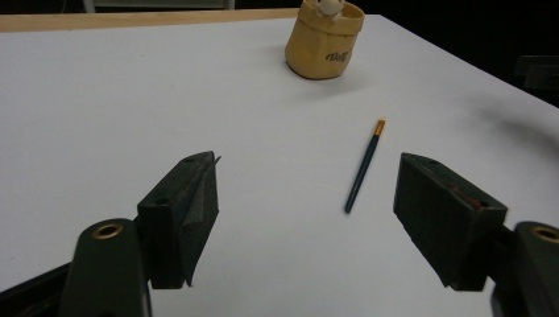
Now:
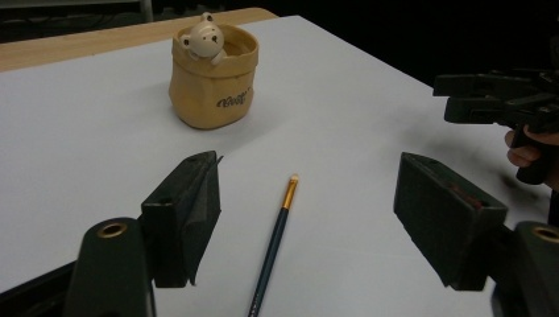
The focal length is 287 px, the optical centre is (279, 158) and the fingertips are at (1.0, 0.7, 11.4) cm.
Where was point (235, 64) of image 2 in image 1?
[347, 24]
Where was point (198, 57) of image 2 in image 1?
[322, 14]
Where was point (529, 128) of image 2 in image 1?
out of view
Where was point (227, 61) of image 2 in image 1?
[342, 21]
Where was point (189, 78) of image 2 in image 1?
[310, 33]
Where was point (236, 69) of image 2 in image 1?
[347, 29]
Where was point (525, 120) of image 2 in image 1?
out of view
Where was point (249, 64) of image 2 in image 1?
[356, 27]
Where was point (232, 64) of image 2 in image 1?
[345, 24]
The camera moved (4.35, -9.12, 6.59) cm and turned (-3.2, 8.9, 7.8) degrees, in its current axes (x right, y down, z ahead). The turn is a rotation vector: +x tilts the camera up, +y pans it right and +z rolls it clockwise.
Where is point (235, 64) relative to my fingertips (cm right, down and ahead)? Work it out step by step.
In image 1: (347, 24)
Lens distortion: small
Corrected for the turn = (347, 24) rotated by (3.2, -8.9, -7.8) degrees = (283, 2)
Shift in y = 2 - 64 = -62 px
Pixels from centre = 2 - 158 = -156 px
Depth = (focal length * move down - pixels from centre * move ahead) / shift = (287 * (-9.12) - (-156) * 6.59) / (-62) = (-2617.44 - (-1028.04)) / (-62) = -1589.4 / (-62) = 25.6 cm
Right of the camera = (x - centre x) * depth / focal length = (235 - 279) * 25.6 / 287 = -3.9 cm
Down from the camera = (y - centre y) * depth / focal length = (64 - 158) * 25.6 / 287 = -8.4 cm
From the fingertips = (right, down, depth) - fingertips = (-3.9, -8.4, 25.6) - (1.0, 0.7, 11.4) = (-4.9, -9.1, 14.2) cm
If I closed now, would that point be between the fingertips? no
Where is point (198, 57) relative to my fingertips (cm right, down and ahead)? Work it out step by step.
In image 1: (322, 14)
Lens distortion: small
Corrected for the turn = (322, 14) rotated by (3.2, -8.9, -7.8) degrees = (256, -7)
Shift in y = -7 - 57 = -64 px
Pixels from centre = -7 - 158 = -165 px
Depth = (focal length * move down - pixels from centre * move ahead) / shift = (287 * (-9.12) - (-165) * 6.59) / (-64) = (-2617.44 - (-1087.35)) / (-64) = -1530.09 / (-64) = 23.9 cm
Right of the camera = (x - centre x) * depth / focal length = (198 - 279) * 23.9 / 287 = -6.7 cm
Down from the camera = (y - centre y) * depth / focal length = (57 - 158) * 23.9 / 287 = -8.4 cm
From the fingertips = (right, down, depth) - fingertips = (-6.7, -8.4, 23.9) - (1.0, 0.7, 11.4) = (-7.7, -9.1, 12.5) cm
If I closed now, would that point be between the fingertips? no
